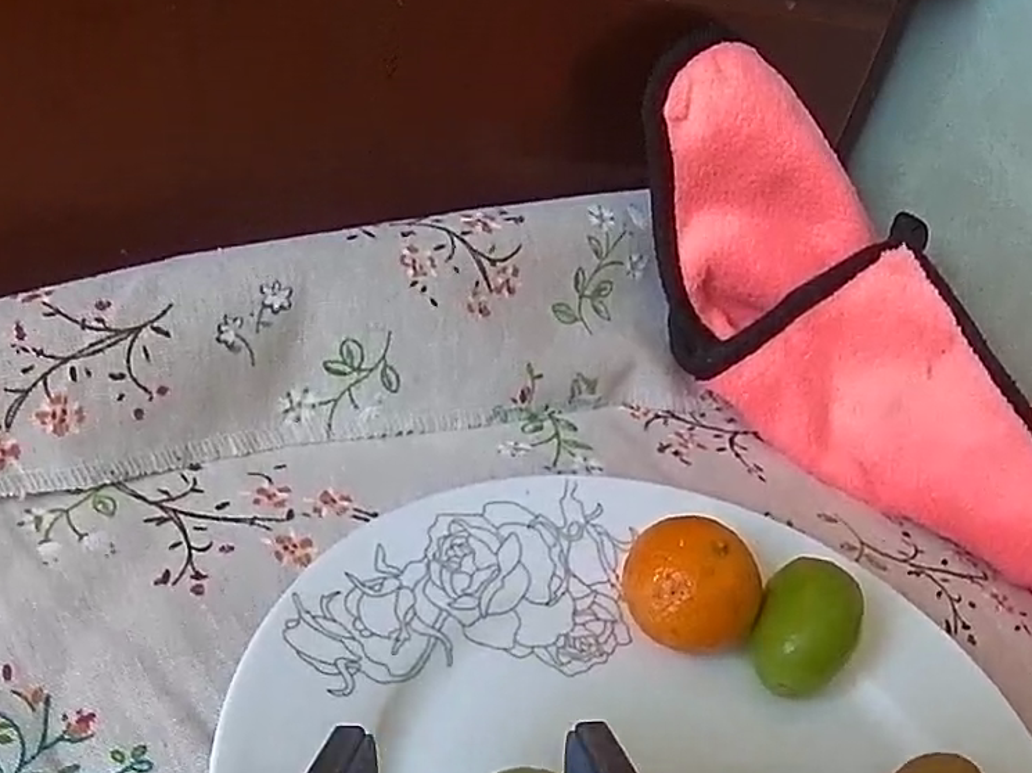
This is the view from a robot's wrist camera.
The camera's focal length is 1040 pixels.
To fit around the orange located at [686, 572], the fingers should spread three centimetres.
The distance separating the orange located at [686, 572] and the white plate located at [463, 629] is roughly five centimetres.
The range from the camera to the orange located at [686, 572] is twenty-four centimetres.
